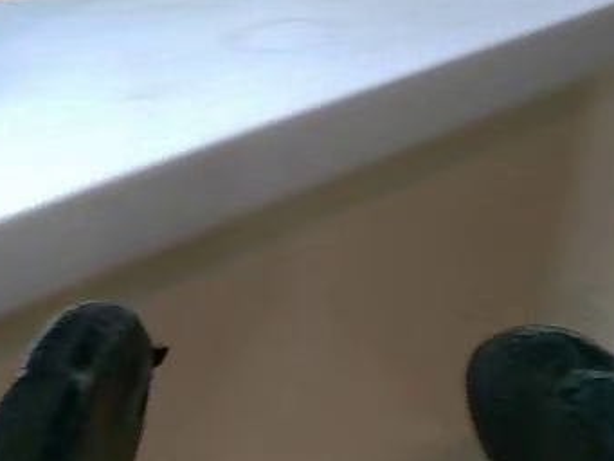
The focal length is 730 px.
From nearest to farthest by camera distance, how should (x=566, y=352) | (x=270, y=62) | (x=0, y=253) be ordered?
(x=566, y=352)
(x=0, y=253)
(x=270, y=62)

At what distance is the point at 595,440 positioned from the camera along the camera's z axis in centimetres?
7.0

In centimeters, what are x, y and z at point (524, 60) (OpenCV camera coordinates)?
(10.8, -8.4, 38.1)

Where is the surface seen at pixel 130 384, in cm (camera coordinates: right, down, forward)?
(-2.3, 2.0, 9.2)

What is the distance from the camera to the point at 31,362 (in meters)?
0.079

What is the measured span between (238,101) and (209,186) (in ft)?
0.168

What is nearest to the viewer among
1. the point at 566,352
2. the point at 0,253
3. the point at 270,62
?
the point at 566,352

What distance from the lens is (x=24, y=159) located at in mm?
283

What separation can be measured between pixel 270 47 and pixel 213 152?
118 mm

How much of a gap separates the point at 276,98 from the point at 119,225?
9.5cm

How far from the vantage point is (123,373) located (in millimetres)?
89

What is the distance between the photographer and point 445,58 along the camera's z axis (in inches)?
13.81

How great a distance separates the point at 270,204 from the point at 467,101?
0.119m

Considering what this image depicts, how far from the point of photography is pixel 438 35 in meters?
0.382

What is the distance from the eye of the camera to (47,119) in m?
0.316

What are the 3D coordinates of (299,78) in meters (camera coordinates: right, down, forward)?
(-0.004, -0.068, 0.340)

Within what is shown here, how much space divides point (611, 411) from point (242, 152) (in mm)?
231

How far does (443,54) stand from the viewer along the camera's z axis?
14.01 inches

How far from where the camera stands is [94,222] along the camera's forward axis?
0.262 meters

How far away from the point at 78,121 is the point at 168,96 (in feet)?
0.141

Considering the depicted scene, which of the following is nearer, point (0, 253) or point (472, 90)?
point (0, 253)

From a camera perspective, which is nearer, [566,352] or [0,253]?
[566,352]
